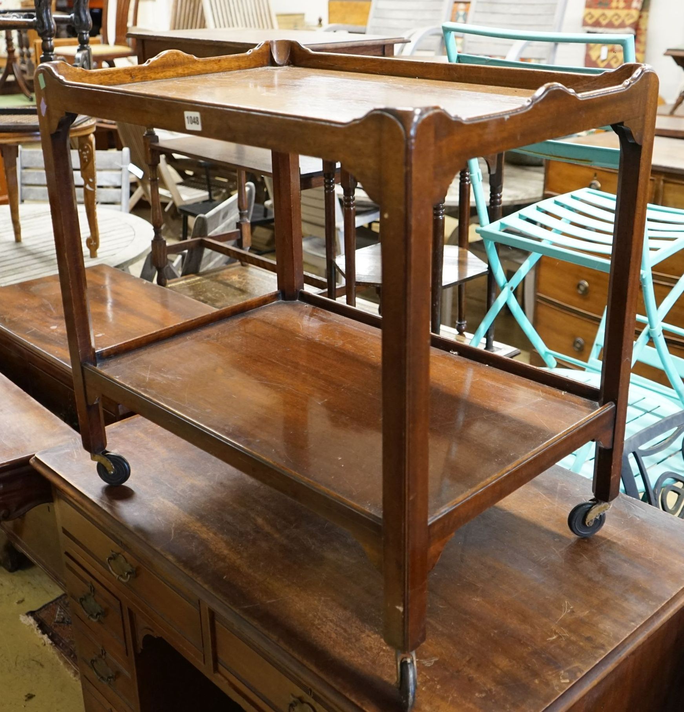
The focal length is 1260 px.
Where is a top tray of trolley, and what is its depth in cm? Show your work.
Position in the image: (333, 83)
Edge pixels: (42, 79), (628, 88)
Size in the image = √((628 − 42)² + (88 − 79)²) = 586 px
Actual size ≈ 84.6 cm
Distance from the camera = focal length × actual size / size in the image = 1260 × 84.6 / 586 = 181.9 cm
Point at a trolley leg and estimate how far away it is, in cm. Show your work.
Position in the image: (622, 300)
Edge pixels: (605, 500), (653, 87)
Size in the image = √((653 − 605)² + (500 − 87)²) = 416 px
Actual size ≈ 59.0 cm
Distance from the camera = focal length × actual size / size in the image = 1260 × 59.0 / 416 = 178.7 cm
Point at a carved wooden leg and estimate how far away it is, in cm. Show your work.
Position in the image: (405, 397)
Edge pixels: (401, 127), (405, 704)
Size in the image = √((405 − 401)² + (704 − 127)²) = 577 px
Actual size ≈ 67.4 cm
Distance from the camera = focal length × actual size / size in the image = 1260 × 67.4 / 577 = 147.2 cm
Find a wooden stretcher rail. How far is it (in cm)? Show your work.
Position in the image: (466, 351)
Edge pixels: (300, 293), (599, 396)
Size in the image = √((599 − 300)² + (396 − 293)²) = 316 px
Actual size ≈ 50.0 cm
Distance from the camera = focal length × actual size / size in the image = 1260 × 50.0 / 316 = 199.4 cm
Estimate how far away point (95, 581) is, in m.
2.207
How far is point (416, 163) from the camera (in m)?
1.370
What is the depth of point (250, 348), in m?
2.084
